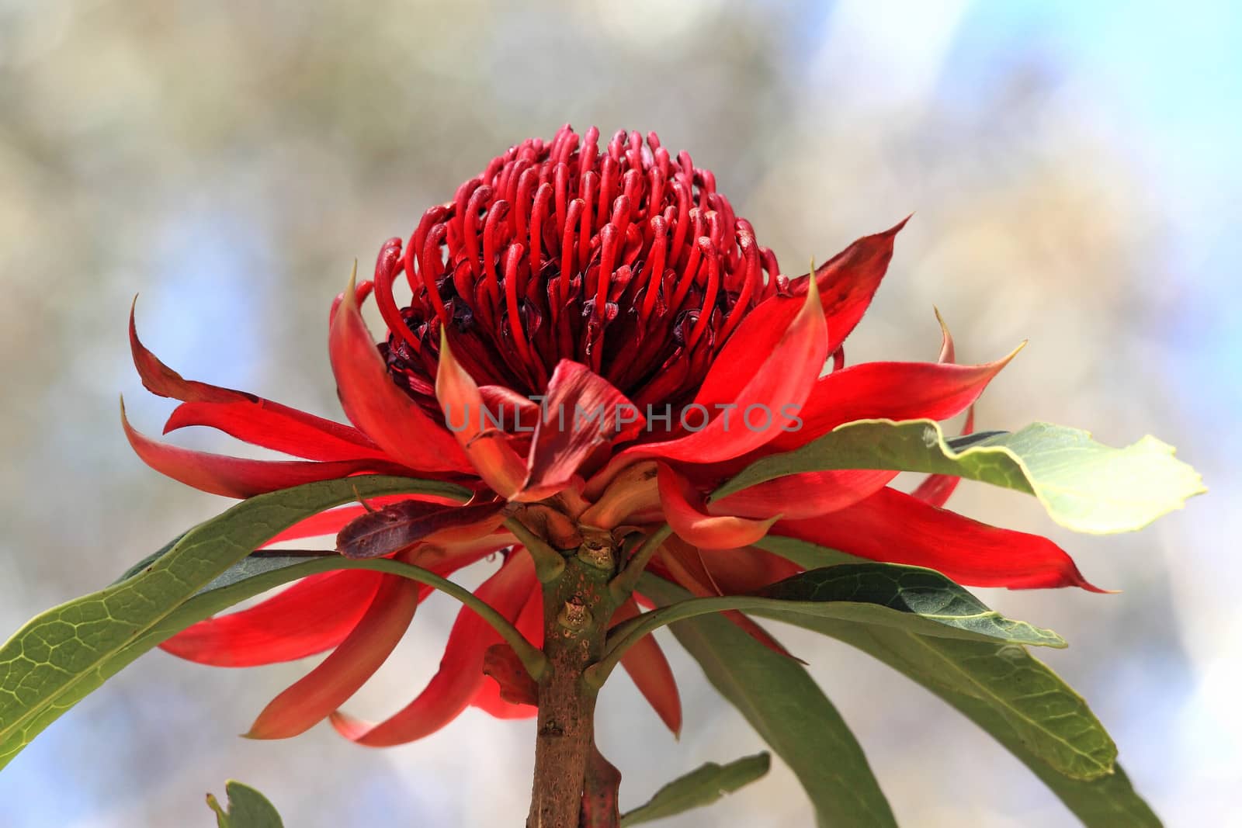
I want to know how far the red petal-like bract seen at (939, 542) is from the camera. Measure in cm. Round it. Digits only. -> 31
What's the as-the-crow-flies distance from the red petal-like bract seen at (939, 542) to the green leaf seen at (1006, 465), in cm? Round it. Digits only. -> 5
Depth reading at the flower head dome, in cm? Round it. Digits only. -> 31
